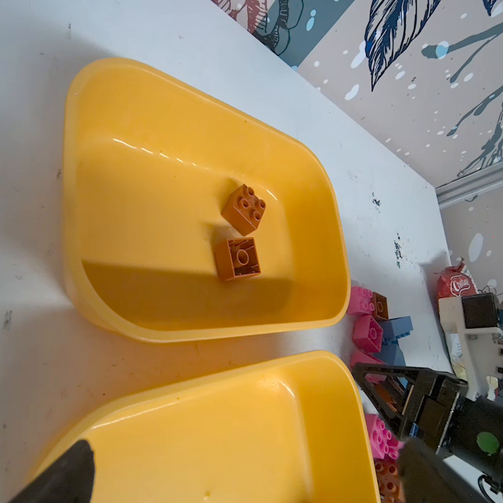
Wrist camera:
Question: Estimate the small brown lego at x=245, y=207's real width, not how big it looks in the image.
Answer: 36 millimeters

Question: Which one's further back, the small brown lego at x=245, y=207 or the pink lego at x=367, y=330?
Answer: The pink lego

